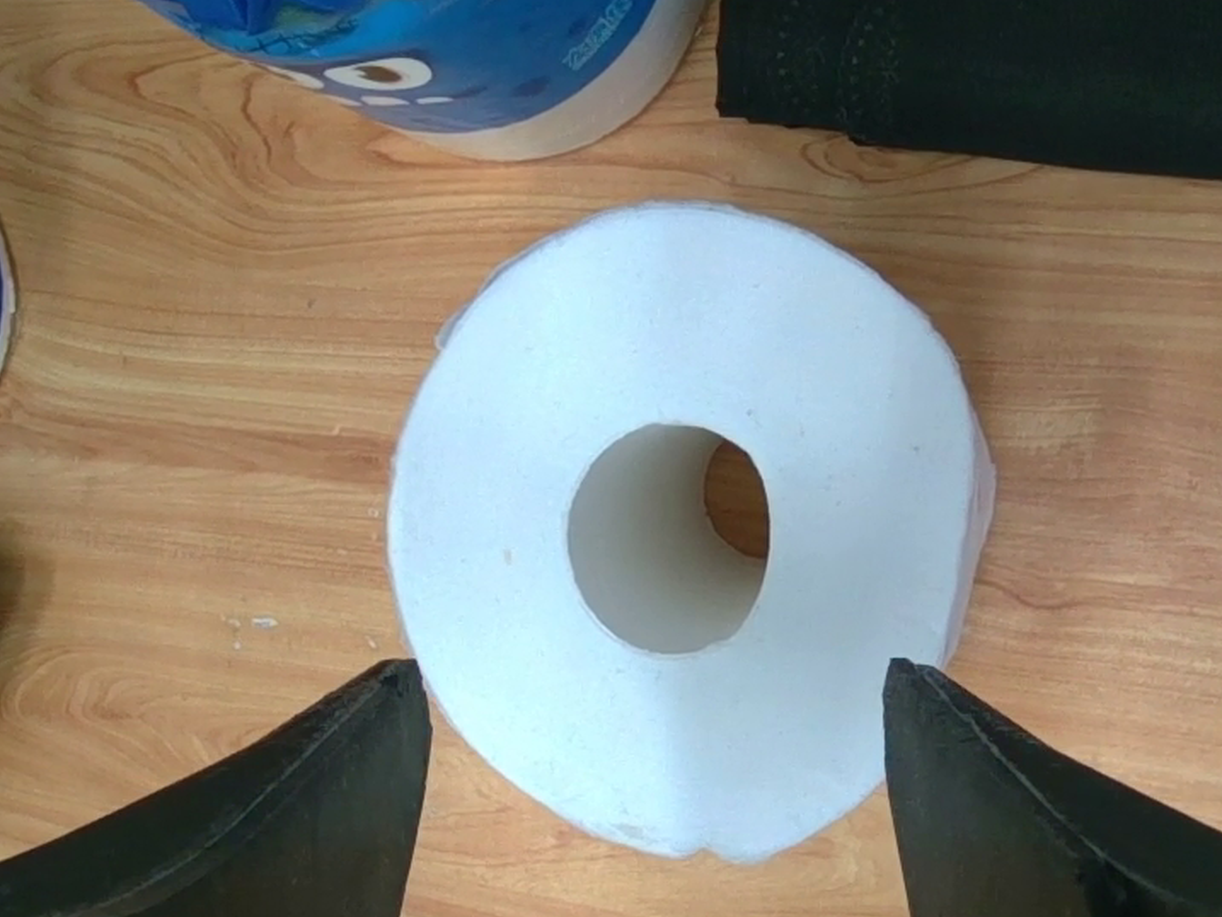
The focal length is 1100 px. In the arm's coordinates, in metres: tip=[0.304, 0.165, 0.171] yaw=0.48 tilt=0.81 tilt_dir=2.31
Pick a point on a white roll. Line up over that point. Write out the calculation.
White roll: at (657, 669)
Spot straight below the gripper: (714, 633)
Error right in the image ≈ -0.010 m
Error up in the image ≈ -0.007 m
Image right, in the arm's axes = (cos(yaw), sin(yaw)) = (cos(0.48), sin(0.48)) = (0.887, 0.462)
Image up, in the arm's axes = (-sin(yaw), cos(yaw)) = (-0.462, 0.887)
Move = error right × image right + error up × image up = -0.010 × (0.887, 0.462) + (-0.007) × (-0.462, 0.887) = (-0.006, -0.011) m
New position = tip + move = (0.304, 0.165) + (-0.006, -0.011) = (0.298, 0.154) m
Length of the move = √((-0.006)² + (-0.011)²) = 0.013 m
Already lined up (within 0.02 m)? 0.013 < 0.02, so yes
